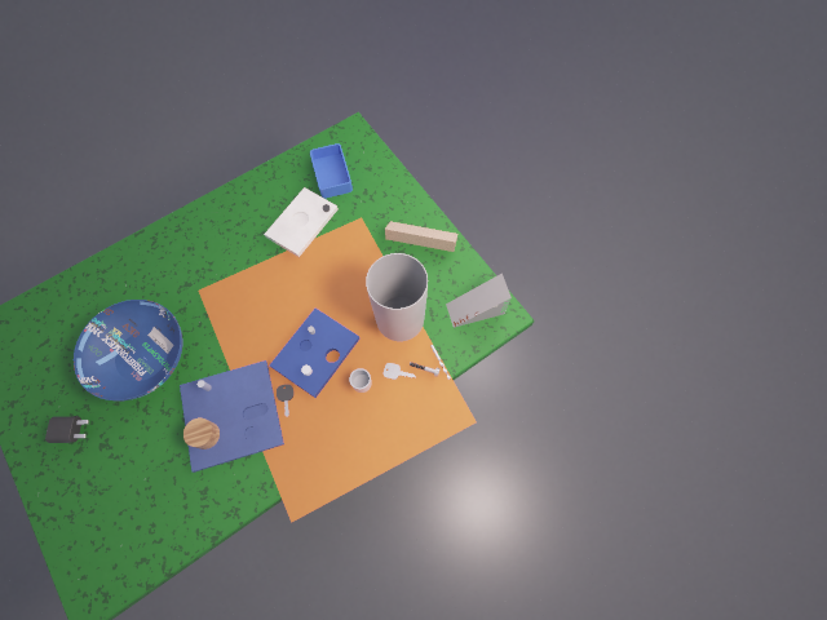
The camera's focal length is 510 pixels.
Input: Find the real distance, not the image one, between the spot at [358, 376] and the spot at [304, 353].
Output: 100 mm
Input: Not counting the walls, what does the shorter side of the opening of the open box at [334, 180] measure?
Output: 57 mm
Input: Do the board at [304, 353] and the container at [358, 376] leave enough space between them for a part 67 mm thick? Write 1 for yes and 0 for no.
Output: 0
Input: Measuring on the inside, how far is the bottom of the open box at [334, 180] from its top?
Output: 27 mm
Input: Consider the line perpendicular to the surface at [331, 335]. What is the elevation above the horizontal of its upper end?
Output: 90°
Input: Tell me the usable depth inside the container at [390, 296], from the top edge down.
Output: 156 mm
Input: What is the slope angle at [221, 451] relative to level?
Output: 1°
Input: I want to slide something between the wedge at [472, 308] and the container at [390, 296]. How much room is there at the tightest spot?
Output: 44 mm
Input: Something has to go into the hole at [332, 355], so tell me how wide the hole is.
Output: 25 mm
